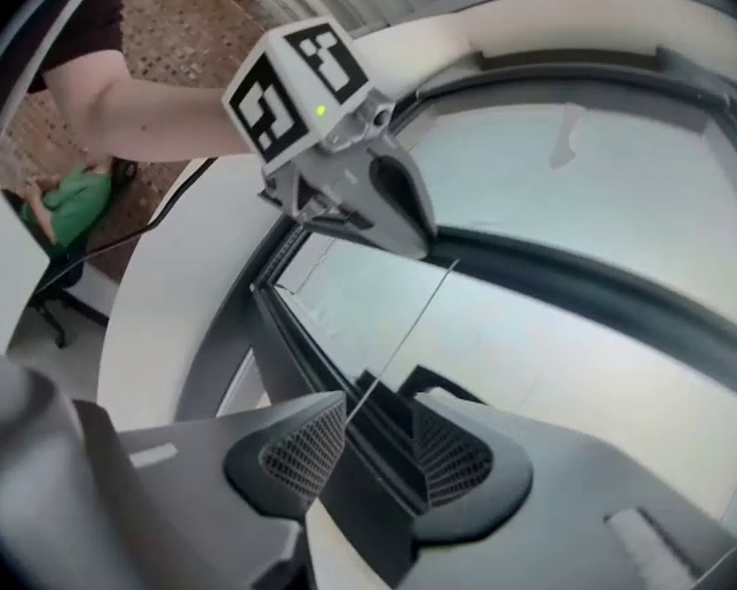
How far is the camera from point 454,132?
1.373 feet

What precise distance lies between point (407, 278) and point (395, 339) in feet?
0.305

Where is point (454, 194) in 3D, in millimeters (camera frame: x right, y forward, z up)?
(150, 314, 178)

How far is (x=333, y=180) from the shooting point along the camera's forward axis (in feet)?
0.379

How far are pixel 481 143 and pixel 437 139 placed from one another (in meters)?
0.153

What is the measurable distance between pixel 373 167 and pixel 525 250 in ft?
0.433

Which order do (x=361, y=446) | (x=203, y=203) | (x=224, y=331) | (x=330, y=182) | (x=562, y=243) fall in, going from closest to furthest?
1. (x=330, y=182)
2. (x=361, y=446)
3. (x=562, y=243)
4. (x=203, y=203)
5. (x=224, y=331)

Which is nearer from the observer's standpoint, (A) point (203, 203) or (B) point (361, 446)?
(B) point (361, 446)

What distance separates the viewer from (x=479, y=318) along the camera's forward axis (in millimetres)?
203

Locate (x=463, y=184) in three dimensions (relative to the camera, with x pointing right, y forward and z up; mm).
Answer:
(169, 312, 198)

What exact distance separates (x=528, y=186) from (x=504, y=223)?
89 millimetres

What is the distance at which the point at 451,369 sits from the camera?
19.5cm

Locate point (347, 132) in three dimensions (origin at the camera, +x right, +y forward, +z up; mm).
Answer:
(-15, 111, 106)

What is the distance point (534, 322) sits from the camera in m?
0.165

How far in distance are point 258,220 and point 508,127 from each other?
2.037 ft

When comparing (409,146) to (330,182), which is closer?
(330,182)

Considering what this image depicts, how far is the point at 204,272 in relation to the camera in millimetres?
396

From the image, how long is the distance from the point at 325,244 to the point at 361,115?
0.372 m

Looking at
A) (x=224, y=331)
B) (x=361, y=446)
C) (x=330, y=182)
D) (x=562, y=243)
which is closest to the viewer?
(x=330, y=182)

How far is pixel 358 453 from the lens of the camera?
0.136 metres

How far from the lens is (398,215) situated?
0.152 metres

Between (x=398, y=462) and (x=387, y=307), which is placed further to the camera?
(x=387, y=307)

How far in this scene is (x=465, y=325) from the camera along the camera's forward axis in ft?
0.687
